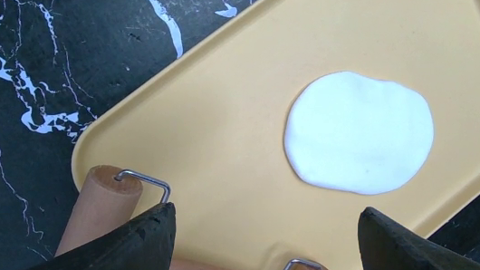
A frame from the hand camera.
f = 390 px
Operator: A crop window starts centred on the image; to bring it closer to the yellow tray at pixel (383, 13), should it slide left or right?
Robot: right
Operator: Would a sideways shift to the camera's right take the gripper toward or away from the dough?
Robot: toward
